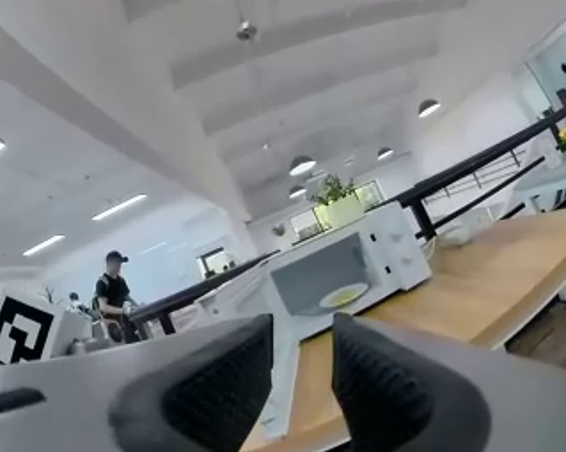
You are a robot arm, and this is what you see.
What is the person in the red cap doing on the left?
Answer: The cap is black, not red; the person is standing.
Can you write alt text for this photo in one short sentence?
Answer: A tilted view past two dark gripper fingers shows a white appliance with a plant on top, in a bright room with a person in the background.
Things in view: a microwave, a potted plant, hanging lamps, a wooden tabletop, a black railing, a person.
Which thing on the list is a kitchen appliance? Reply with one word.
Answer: Microwave
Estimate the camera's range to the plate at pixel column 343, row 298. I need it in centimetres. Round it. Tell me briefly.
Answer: 76 cm, roughly.
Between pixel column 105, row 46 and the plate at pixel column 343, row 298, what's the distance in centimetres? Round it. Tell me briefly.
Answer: Around 219 cm.
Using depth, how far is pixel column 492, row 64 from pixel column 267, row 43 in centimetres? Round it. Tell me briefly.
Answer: About 426 cm apart.
